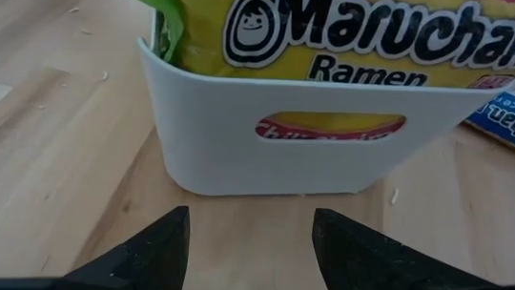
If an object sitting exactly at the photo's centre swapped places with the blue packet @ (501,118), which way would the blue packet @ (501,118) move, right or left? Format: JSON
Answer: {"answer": "left"}
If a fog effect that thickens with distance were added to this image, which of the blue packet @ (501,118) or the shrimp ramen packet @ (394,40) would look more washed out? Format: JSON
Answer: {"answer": "the blue packet"}
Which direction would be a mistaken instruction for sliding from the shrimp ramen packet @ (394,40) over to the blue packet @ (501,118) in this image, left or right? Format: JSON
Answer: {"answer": "left"}
